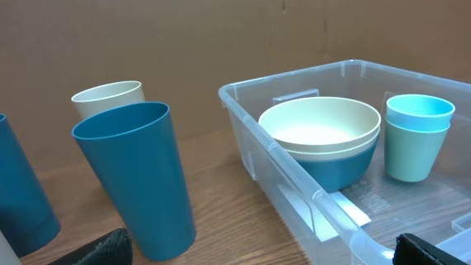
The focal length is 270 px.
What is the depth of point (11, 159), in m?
0.308
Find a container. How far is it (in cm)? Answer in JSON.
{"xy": [463, 209], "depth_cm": 32.8}
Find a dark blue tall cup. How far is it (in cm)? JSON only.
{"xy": [125, 138], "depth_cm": 23.0}
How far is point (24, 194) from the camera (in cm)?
32.7
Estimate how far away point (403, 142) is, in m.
0.342
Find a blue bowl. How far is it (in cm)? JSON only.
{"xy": [334, 174], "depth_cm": 34.0}
